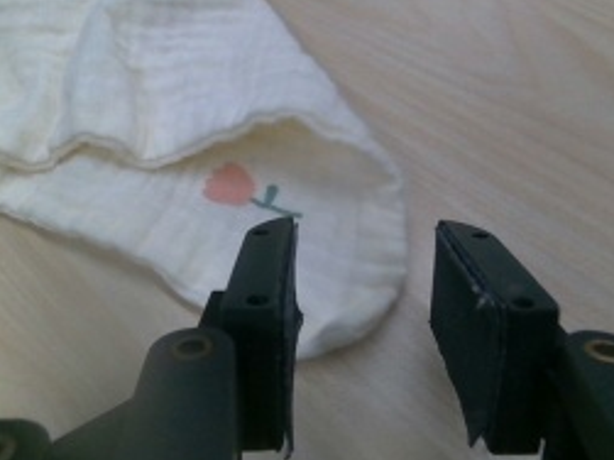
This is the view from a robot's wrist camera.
The spot at (57, 20) sits deeper in the scene than the spot at (147, 319), by 1.9 inches.
The spot at (321, 126) sits deeper in the scene than the spot at (602, 238), by 0.9 inches.
From the viewpoint of this photo, the spot at (517, 162) is 5.5 inches away.
From where the picture was taken, the spot at (150, 241) is about 5.7 inches away.
The real-world distance between the spot at (57, 20) and the spot at (147, 319) is approximately 4.5 inches.
The spot at (8, 299) is at a depth of 5.6 inches.
